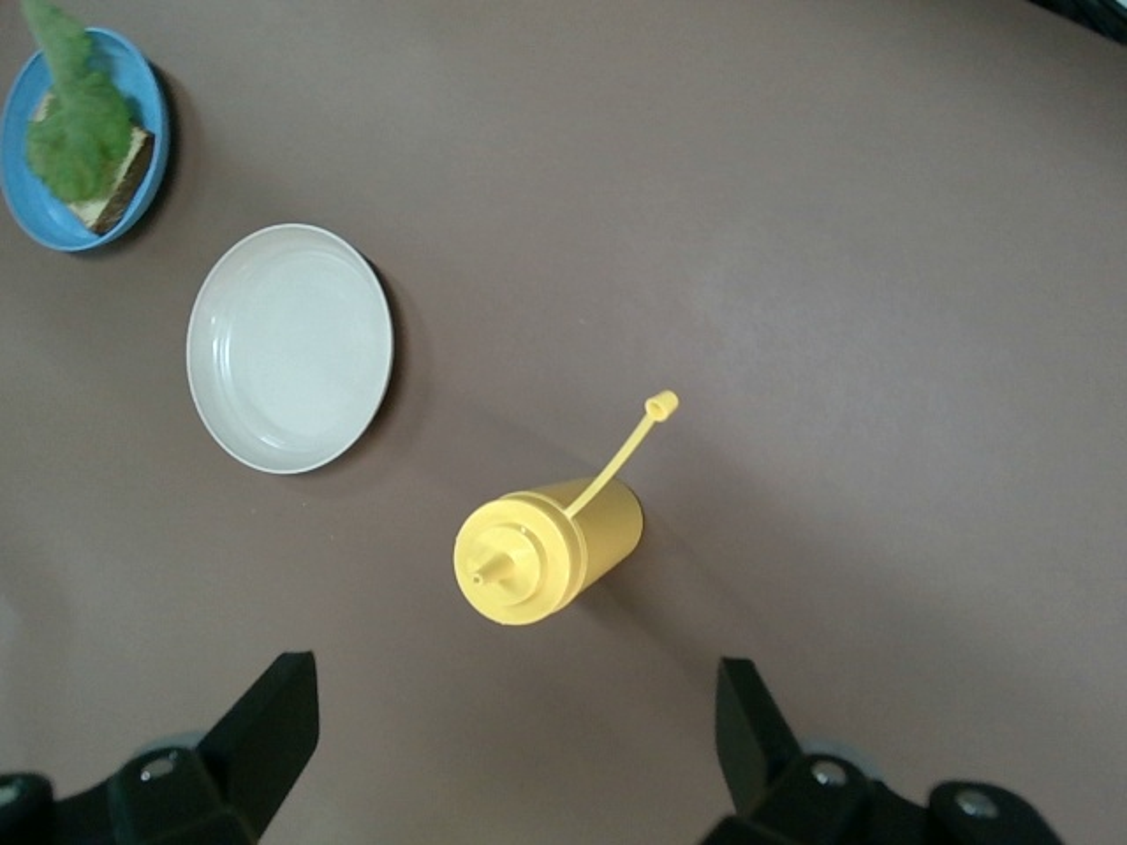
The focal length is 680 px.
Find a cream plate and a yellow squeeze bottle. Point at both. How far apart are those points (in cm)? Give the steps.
Cream plate: pixel (291, 317), depth ≈ 55.8 cm
Yellow squeeze bottle: pixel (534, 546), depth ≈ 31.6 cm
Difference across the image ≈ 25.6 cm
Depth difference = 55.8 − 31.6 = 24.2 cm
Total distance = √(difference across the image² + depth difference²) = √(25.6² + 24.2²) = 35.2 cm
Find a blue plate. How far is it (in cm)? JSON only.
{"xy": [44, 219], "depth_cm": 63.1}
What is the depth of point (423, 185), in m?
0.53
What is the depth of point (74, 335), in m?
0.64
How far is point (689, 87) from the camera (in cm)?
46.7
